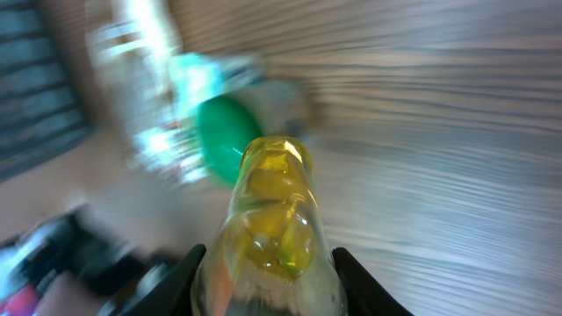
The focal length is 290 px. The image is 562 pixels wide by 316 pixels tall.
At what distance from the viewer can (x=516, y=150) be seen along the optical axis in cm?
17.4

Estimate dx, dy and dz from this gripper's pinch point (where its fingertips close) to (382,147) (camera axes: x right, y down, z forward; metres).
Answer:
(0.082, -0.043, 0.130)

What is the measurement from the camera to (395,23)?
0.184 metres

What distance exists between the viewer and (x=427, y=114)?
0.644ft

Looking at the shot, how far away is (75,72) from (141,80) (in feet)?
0.741

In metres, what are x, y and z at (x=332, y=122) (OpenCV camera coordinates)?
(0.046, -0.029, 0.243)

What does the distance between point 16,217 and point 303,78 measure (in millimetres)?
1030

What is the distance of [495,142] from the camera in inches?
7.04

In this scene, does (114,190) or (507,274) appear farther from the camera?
(114,190)

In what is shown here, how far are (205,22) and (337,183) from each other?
203 millimetres

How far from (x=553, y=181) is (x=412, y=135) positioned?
83 mm

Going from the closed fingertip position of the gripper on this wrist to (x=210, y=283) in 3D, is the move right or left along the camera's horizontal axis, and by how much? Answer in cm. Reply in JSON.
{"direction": "left", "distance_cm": 2.0}

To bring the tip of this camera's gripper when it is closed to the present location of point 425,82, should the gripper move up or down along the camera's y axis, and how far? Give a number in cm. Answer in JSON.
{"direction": "up", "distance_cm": 8.4}

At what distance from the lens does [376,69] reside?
204 mm

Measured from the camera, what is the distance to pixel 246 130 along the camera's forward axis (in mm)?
185

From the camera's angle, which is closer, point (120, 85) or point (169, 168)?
point (120, 85)

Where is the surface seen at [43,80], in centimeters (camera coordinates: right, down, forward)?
(-34.8, -11.3, 41.7)

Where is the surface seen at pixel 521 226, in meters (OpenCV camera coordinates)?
(0.164, 0.047, 0.190)

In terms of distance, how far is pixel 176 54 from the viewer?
296mm

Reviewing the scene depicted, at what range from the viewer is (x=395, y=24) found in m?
0.185

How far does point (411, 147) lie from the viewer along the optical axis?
21.2 cm

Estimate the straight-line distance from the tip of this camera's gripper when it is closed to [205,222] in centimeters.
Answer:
37.7

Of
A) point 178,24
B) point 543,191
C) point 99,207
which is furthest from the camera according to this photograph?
point 99,207

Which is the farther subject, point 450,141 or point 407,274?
point 407,274

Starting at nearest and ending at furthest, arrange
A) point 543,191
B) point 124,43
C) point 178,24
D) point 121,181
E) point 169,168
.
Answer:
point 543,191 < point 178,24 < point 124,43 < point 169,168 < point 121,181

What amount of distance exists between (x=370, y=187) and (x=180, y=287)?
20.8 centimetres

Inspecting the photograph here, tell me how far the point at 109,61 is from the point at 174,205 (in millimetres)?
247
